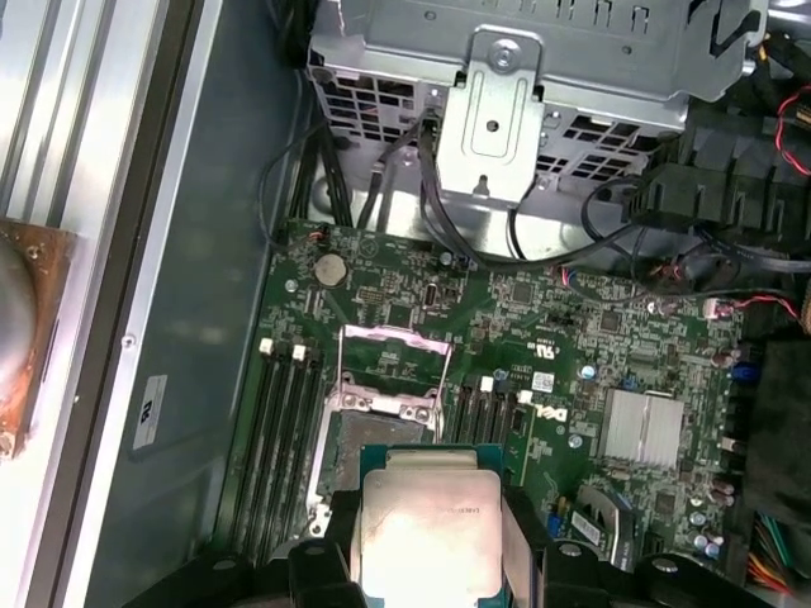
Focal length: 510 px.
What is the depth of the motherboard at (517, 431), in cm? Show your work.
Real size ≈ 30.4 cm
Opposite edges: (243, 384), (720, 467)
Size in the image = sqrt((720 - 243)^2 + (467 - 384)^2) = 484 px
Depth = focal length * real size / size in the image = 510 * 30.4 / 484 = 32.0 cm
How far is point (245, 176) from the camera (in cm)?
25.8
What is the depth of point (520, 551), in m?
0.126
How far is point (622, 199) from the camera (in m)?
0.342
